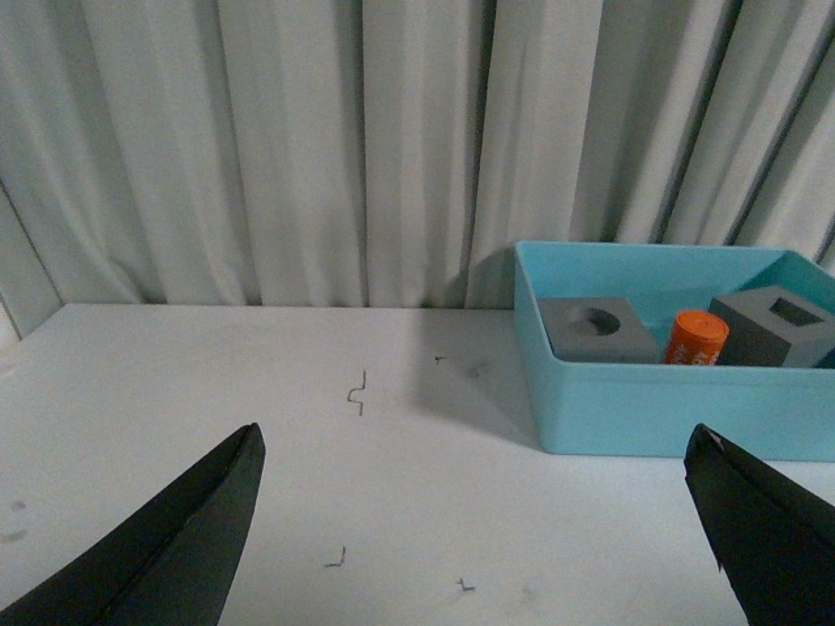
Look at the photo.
**Question:** How far in the gripper's pointing direction does the box @ (633, 410) lie beyond the fingertips?
**Answer:** About 245 mm along the axis.

**Question:** How far is the box @ (633, 410) displaced sideways from the gripper fingers?
**Answer:** Approximately 164 mm right.

